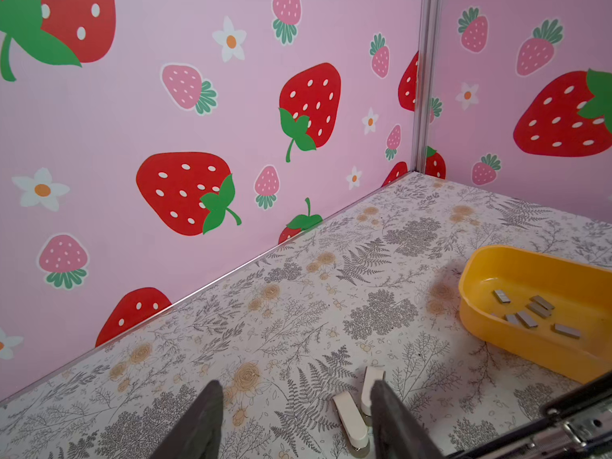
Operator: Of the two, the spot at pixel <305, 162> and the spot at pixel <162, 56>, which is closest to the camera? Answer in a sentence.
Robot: Comparing the spot at pixel <305, 162> with the spot at pixel <162, 56>, the nearer to the camera is the spot at pixel <162, 56>.
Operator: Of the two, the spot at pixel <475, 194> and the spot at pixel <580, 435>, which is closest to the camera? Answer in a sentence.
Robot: Comparing the spot at pixel <475, 194> with the spot at pixel <580, 435>, the nearer to the camera is the spot at pixel <580, 435>.
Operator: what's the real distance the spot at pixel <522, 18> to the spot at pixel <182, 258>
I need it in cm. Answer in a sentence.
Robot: The distance of the spot at pixel <522, 18> from the spot at pixel <182, 258> is about 87.2 cm.
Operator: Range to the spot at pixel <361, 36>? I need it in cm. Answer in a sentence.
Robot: By my estimate, the spot at pixel <361, 36> is 65.5 cm from the camera.
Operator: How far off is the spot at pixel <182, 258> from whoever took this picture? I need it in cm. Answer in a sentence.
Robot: The camera depth at the spot at pixel <182, 258> is 57.7 cm.
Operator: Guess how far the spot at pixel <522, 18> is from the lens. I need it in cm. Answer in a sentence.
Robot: From the lens, the spot at pixel <522, 18> is about 60.3 cm away.
